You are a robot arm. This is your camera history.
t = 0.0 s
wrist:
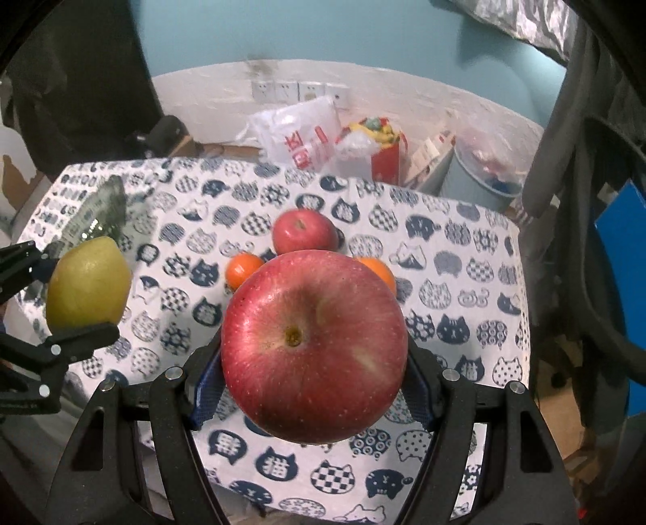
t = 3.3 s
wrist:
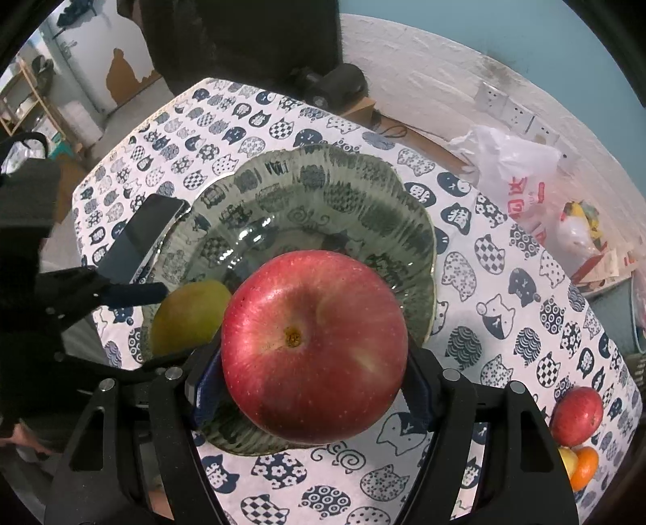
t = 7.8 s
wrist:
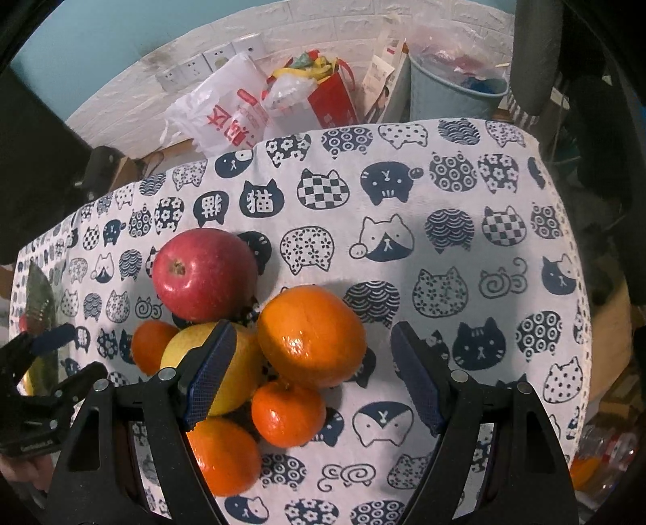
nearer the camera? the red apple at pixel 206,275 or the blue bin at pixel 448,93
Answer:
The red apple
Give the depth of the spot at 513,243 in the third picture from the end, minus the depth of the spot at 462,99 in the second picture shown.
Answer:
-237 millimeters
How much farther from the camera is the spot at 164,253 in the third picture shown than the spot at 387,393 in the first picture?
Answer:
78 millimeters
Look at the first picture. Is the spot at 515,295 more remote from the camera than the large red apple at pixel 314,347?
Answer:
Yes
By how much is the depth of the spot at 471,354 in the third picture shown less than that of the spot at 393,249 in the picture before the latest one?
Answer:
64 millimeters
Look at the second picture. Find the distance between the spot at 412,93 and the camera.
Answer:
621 millimeters
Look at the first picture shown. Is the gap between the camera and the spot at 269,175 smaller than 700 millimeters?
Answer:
Yes
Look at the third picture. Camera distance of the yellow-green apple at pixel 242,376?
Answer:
130 millimeters
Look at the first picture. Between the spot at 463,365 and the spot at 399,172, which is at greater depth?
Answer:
The spot at 399,172
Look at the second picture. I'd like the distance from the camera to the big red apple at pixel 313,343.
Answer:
71 millimeters
